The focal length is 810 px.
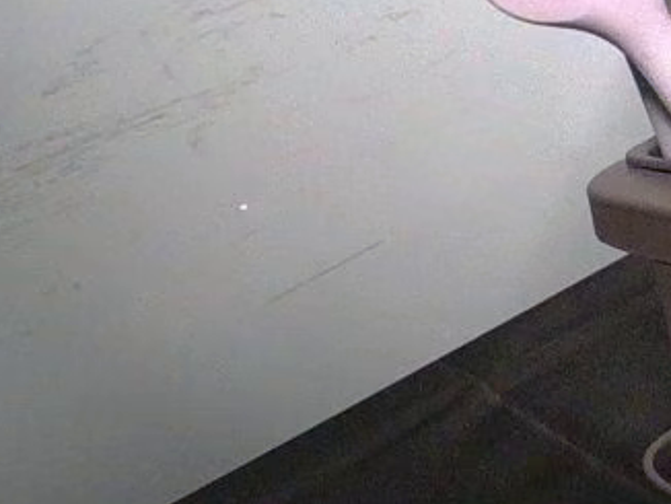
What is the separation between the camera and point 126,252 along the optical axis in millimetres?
661

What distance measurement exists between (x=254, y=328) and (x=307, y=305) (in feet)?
0.177

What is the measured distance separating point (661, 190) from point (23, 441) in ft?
1.811

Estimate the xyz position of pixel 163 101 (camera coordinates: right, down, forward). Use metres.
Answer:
(-0.138, -0.120, 0.650)

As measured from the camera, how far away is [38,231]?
628 millimetres

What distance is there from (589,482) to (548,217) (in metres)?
0.393

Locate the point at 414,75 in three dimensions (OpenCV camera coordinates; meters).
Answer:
(0.068, -0.155, 0.738)

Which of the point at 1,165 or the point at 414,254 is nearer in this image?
the point at 1,165

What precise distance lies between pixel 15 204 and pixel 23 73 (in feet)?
0.328

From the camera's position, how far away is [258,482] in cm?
54.5

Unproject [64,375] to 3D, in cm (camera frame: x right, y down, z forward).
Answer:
(-22.7, 10.3, 65.8)

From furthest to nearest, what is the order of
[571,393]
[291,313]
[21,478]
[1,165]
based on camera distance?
[291,313]
[21,478]
[1,165]
[571,393]

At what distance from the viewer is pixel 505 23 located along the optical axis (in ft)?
2.510

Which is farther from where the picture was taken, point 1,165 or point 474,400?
point 1,165

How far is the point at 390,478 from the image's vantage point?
516 mm

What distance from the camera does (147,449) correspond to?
701 mm

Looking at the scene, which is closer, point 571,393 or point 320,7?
point 571,393

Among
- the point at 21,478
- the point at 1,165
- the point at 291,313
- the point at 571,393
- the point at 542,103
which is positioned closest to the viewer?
the point at 571,393

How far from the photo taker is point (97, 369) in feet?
2.195

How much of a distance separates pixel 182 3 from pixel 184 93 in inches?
2.71

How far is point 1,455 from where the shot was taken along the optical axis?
2.125 ft

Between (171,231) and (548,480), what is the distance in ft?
1.174

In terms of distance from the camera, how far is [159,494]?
71.4cm
